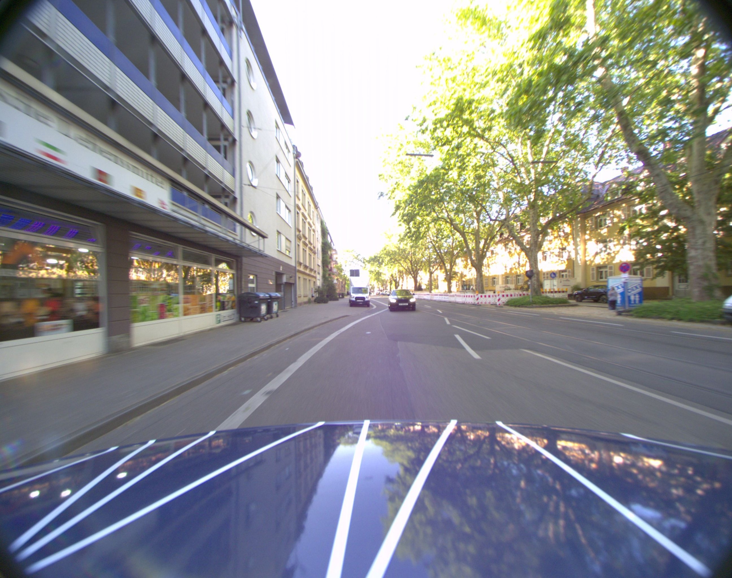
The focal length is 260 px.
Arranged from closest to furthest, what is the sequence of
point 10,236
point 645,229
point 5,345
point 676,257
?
point 5,345
point 10,236
point 676,257
point 645,229

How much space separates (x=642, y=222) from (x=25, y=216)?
35100mm

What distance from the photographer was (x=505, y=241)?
4570 centimetres

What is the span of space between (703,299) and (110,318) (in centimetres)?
2174

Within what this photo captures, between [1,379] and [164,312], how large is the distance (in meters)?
3.65

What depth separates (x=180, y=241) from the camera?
781cm

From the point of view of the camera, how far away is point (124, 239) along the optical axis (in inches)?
244

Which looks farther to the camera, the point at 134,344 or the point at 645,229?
the point at 645,229

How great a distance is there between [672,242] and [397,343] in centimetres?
2302

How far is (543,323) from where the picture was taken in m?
11.8

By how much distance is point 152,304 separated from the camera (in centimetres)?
721

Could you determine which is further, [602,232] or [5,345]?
[602,232]

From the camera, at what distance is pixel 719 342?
761 centimetres

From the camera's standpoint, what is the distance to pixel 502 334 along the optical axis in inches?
368

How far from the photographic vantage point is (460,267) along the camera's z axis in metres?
65.8

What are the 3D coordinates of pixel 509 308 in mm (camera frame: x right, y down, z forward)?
(12367, 1443, 22456)

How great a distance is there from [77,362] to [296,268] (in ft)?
63.8

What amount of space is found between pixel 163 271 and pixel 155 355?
24.2 ft

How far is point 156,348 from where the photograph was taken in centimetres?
716

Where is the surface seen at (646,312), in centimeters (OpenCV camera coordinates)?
(1352, 100, 1244)

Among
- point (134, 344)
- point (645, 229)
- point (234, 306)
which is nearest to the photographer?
point (134, 344)

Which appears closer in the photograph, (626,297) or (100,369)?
(100,369)

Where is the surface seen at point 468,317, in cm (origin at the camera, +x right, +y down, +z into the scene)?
(601, 149, 1525)
